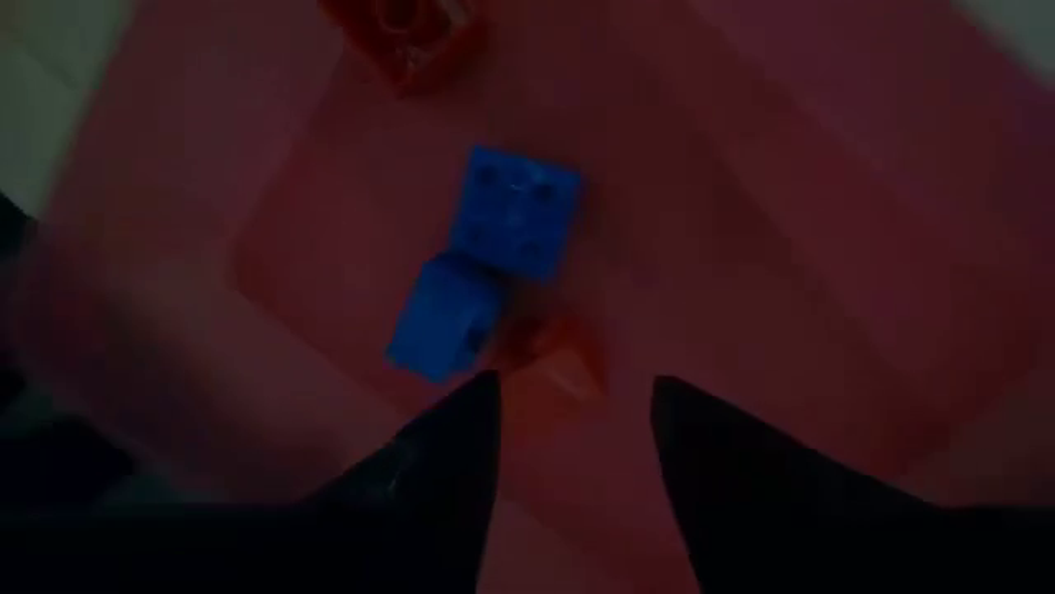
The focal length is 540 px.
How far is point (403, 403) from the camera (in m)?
0.20
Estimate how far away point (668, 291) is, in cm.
17.5
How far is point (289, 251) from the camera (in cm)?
18.9
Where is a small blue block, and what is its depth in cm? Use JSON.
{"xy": [518, 192], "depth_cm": 15.0}
